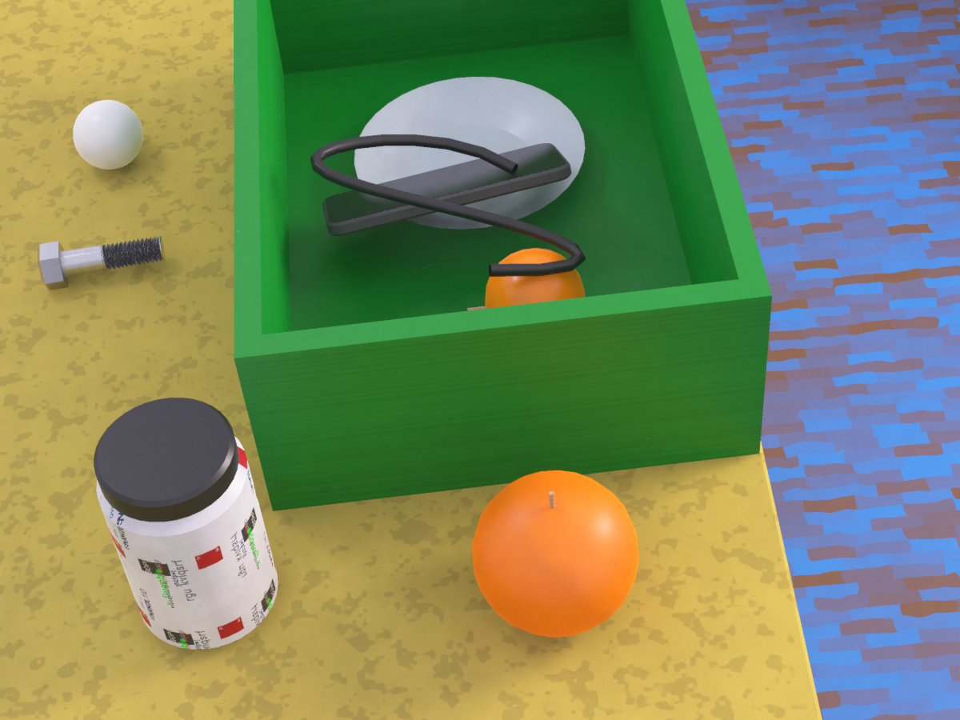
Determine the distance from the ball seen at column 108, row 134 to the phone seen at column 446, row 189.
That's roughly 0.232 metres.

Find the distance between the phone seen at column 446, row 189 and the camera.
About 1.004 metres.

Is the bolt seen at column 94, row 259 nearer to the point the photo was taken from than point column 932, row 526?
yes

What's the camera's distance to the ball seen at column 108, row 134?
That's 1.087 metres.

